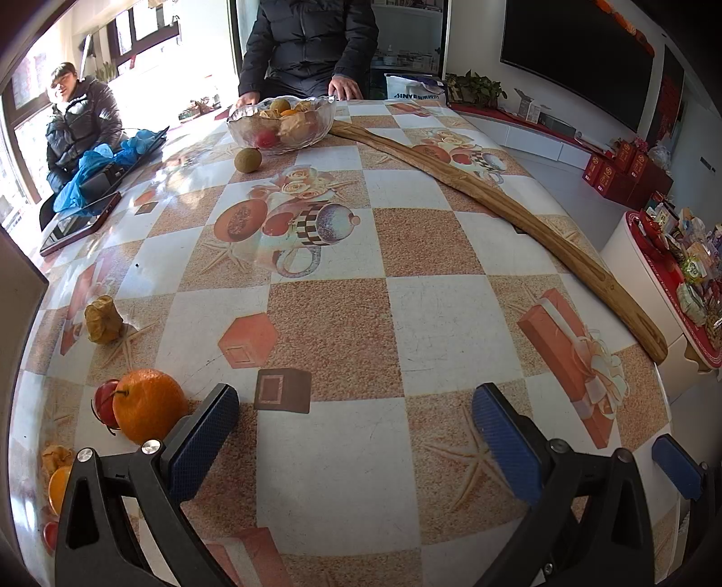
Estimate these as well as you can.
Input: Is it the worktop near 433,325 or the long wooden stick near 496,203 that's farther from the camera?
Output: long wooden stick
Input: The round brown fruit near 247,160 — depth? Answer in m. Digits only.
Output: 0.217
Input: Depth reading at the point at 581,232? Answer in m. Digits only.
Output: 0.179
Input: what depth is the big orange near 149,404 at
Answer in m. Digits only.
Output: 0.081
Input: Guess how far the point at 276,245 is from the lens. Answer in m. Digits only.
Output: 0.167
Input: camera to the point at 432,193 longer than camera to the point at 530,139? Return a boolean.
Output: false
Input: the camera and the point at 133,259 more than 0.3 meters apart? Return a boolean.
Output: false
